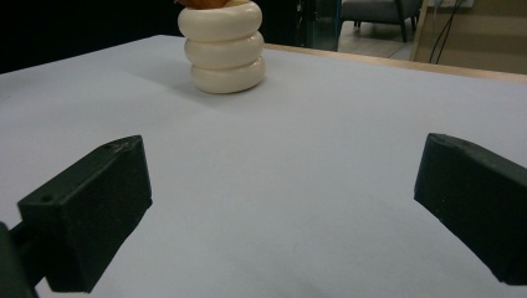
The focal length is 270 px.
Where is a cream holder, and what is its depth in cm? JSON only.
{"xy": [224, 45], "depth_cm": 31.4}
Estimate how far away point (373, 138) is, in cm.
24.4
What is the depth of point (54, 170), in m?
0.24
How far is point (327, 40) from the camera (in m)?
1.92
